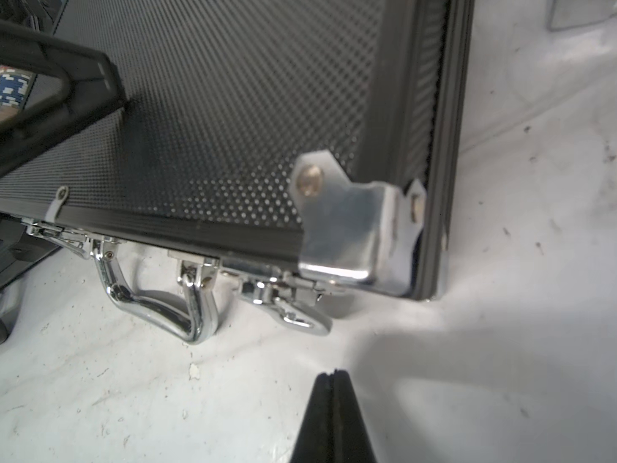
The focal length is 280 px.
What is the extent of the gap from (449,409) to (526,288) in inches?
1.66

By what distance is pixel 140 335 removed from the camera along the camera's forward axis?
0.187 meters

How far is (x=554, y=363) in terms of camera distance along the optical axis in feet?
0.240

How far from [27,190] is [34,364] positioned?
0.574 ft

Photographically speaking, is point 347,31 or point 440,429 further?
point 440,429

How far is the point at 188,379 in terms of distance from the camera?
0.154 meters

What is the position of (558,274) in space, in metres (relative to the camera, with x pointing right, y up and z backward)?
(0.073, -0.012, -0.077)

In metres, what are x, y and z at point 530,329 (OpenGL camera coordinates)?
(0.065, -0.027, -0.078)

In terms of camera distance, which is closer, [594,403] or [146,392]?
[594,403]

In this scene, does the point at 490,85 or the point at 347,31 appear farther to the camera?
the point at 490,85

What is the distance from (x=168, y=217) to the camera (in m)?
0.088

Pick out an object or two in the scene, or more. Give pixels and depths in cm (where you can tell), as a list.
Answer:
- chrome handle (159, 306): 17.0 cm
- latch (290, 308)

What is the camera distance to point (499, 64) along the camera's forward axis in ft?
0.329

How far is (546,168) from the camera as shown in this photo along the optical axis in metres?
0.084

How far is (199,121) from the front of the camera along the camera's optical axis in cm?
9.0

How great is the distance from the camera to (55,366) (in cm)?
24.0

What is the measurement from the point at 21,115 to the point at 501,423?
17.0 cm
